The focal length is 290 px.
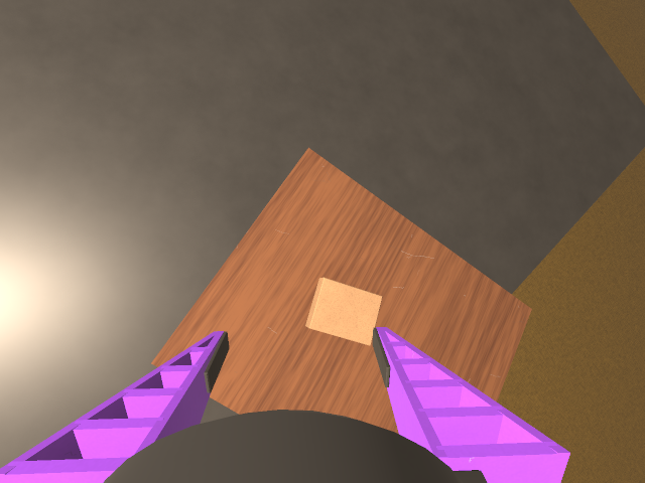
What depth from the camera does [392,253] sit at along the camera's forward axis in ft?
1.394

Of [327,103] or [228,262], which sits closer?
[228,262]

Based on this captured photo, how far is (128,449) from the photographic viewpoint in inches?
3.14

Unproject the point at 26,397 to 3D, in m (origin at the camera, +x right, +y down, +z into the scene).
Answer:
(-0.302, 0.160, 0.300)

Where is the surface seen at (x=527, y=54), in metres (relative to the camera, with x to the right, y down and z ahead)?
(0.390, -0.355, 0.559)

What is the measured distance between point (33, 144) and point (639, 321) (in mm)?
2267

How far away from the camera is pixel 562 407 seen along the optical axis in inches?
50.08

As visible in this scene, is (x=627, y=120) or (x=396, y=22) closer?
(x=396, y=22)

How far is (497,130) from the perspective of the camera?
511 millimetres

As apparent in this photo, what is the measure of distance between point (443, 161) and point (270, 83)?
0.956 feet

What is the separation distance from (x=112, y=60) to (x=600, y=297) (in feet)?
6.508

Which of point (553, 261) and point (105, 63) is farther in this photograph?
point (553, 261)

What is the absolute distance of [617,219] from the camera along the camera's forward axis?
5.028ft

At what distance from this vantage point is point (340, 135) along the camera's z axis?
1.425ft

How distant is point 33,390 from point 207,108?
373 millimetres

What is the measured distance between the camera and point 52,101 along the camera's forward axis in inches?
13.72

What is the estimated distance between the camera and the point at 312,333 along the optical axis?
14.94 inches

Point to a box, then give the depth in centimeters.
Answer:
(344,311), 36.7 centimeters
